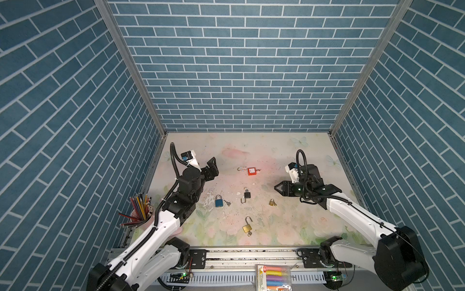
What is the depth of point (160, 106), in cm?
111.0
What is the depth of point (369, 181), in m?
0.93
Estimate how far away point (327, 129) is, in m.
1.28
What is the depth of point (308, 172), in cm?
66.4
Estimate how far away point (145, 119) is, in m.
1.06
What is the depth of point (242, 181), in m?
1.00
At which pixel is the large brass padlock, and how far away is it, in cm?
(247, 228), 84.0 cm
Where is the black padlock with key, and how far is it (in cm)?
(247, 194), 94.3 cm
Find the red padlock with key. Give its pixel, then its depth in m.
(251, 171), 1.014 m
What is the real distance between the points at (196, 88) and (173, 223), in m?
0.75
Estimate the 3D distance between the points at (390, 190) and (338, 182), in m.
0.24
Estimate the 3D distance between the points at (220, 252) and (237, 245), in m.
0.08
